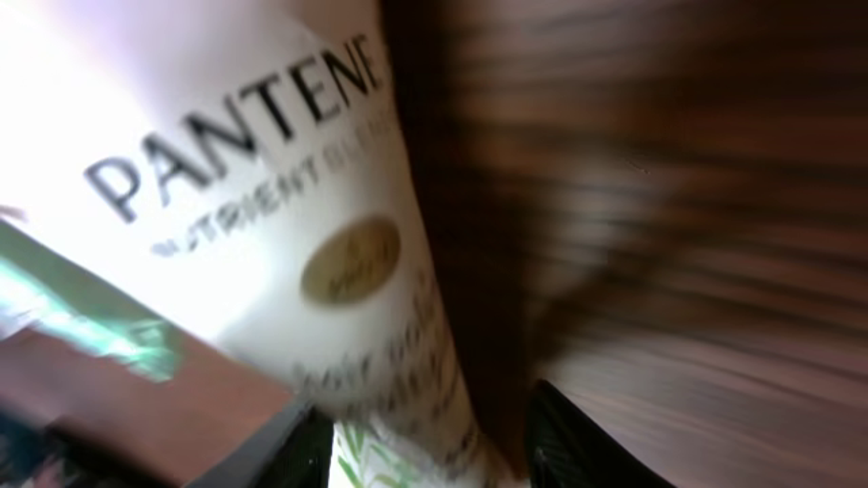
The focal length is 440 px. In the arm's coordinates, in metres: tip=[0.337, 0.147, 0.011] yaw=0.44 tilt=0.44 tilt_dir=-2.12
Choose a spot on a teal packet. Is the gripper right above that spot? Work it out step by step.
Teal packet: pixel (58, 300)
Where the gripper would land: (428, 403)
Gap right in the picture ≈ -0.119 m
Gap up in the picture ≈ -0.010 m (measured in the arm's xy plane; from this camera angle, the point appears above the landing spot)
Picture right, in the arm's axes = (cos(yaw), sin(yaw)) = (cos(0.44), sin(0.44)) = (0.905, 0.426)
Picture up, in the arm's axes = (-sin(yaw), cos(yaw)) = (-0.426, 0.905)
Move = gap right × picture right + gap up × picture up = -0.119 × (0.905, 0.426) + (-0.010) × (-0.426, 0.905) = (-0.103, -0.060) m
Target = tip + move = (0.337, 0.147) + (-0.103, -0.060) = (0.234, 0.087) m
Distance to move = √((-0.103)² + (-0.060)²) = 0.119 m
Lined up (within 0.02 m)? 0.119 ≥ 0.02, so no
